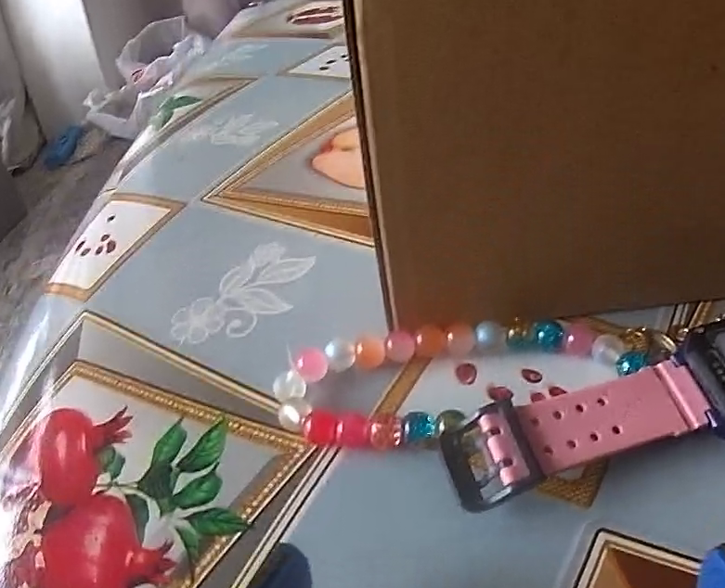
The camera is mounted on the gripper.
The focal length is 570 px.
Range to point (460,553) in mm?
It's roughly 126 mm from the lens.
what is distance between point (239,328) and point (690,344)
Report lengths in mm.
approx 146 mm
Let me check the distance from point (457,66) to point (460,553). Report lengths in mm.
About 113 mm apart.
Point (107,421) is less than 90 mm from camera, true? Write 1 for yes and 0 for no.
0
Determine the distance from point (425,96) to point (107,421). Report lengths in mm.
140 mm
From the camera's point of view, is point (239,328) more than 500 mm away? Write 1 for yes and 0 for no.
0
